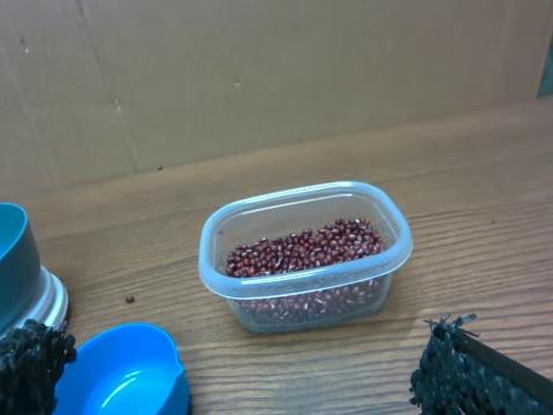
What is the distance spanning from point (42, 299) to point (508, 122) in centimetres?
63.0

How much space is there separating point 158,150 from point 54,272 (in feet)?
0.866

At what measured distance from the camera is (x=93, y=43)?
513 millimetres

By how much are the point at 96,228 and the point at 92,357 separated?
26.2 centimetres

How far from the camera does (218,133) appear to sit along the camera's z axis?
0.601m

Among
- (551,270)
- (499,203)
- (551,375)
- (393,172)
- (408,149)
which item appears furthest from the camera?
(408,149)

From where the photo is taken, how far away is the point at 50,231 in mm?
497

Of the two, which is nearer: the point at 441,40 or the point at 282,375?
the point at 282,375

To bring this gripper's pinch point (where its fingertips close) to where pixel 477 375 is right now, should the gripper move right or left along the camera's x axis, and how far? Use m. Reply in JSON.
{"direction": "right", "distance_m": 0.048}

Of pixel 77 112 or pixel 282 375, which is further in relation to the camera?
pixel 77 112

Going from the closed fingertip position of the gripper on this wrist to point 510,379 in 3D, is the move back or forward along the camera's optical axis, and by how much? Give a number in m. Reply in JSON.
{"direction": "back", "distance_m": 0.025}

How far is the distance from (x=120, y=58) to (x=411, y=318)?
0.507m

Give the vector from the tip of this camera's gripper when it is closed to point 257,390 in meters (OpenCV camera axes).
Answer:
(-0.006, 0.096, 0.171)

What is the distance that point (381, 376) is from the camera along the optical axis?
263 millimetres

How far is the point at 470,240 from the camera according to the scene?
1.193ft

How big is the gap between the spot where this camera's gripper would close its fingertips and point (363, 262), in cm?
17.2

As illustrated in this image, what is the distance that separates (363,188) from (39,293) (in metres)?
0.304

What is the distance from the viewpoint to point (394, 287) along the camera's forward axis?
328 millimetres

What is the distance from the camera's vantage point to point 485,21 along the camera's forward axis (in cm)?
55.2

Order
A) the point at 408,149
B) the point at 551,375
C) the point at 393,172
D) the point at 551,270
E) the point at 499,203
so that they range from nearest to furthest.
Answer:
the point at 551,375 < the point at 551,270 < the point at 499,203 < the point at 393,172 < the point at 408,149

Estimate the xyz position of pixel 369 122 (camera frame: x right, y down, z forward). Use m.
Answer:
(0.148, -0.137, 0.616)

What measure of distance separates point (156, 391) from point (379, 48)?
0.526 metres

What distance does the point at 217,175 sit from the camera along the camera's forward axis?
22.22 inches

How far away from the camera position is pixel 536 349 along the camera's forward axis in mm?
265

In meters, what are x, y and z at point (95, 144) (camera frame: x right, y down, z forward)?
(-0.299, -0.103, 0.591)

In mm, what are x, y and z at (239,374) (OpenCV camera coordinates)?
(-28, 124, 277)

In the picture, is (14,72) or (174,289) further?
(14,72)
